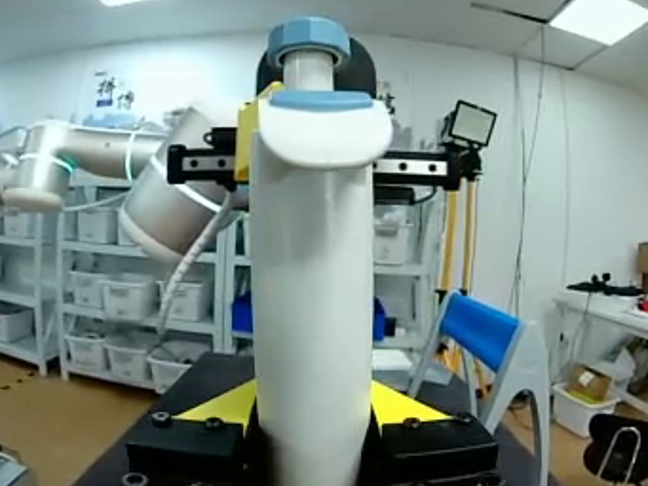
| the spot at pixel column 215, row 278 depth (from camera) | 2.40 m |
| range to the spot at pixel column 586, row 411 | 1.80 m |
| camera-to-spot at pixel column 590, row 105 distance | 2.73 m |
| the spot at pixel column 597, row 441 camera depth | 1.01 m |
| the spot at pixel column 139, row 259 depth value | 2.65 m |
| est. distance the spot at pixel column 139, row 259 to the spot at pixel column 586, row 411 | 3.07 m |
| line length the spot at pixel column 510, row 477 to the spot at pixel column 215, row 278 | 2.13 m |
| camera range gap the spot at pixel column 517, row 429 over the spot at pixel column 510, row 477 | 1.56 m |
